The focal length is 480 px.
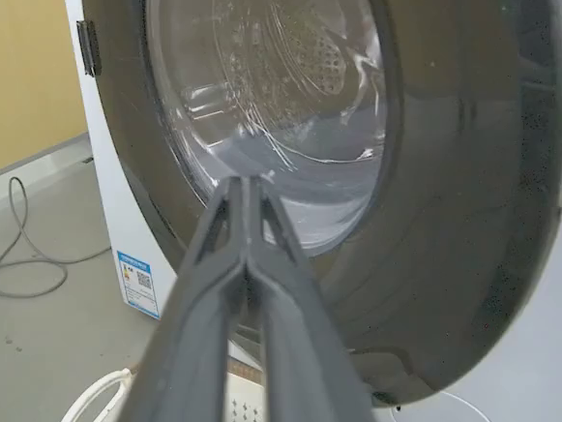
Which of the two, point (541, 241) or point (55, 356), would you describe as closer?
point (541, 241)

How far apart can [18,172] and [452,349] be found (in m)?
1.170

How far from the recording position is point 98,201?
1125mm

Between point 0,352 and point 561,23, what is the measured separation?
845 mm

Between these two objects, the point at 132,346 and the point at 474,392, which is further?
the point at 132,346

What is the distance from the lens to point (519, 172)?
199mm

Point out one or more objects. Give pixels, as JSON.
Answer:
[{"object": "door", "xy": [452, 109]}]

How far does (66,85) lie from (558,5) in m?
1.217

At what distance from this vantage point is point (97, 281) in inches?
34.76

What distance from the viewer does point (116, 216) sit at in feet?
2.229

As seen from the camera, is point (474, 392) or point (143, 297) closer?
point (474, 392)

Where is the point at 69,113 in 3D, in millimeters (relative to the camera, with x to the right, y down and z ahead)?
(-564, -257, 1197)

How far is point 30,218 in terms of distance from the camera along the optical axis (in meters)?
1.066

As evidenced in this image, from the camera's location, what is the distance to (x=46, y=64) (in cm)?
110.0

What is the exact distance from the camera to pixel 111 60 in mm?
495

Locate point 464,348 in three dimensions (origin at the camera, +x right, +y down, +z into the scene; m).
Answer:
(0.091, 0.068, 0.251)

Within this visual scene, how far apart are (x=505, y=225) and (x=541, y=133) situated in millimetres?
44

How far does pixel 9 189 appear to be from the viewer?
3.694ft
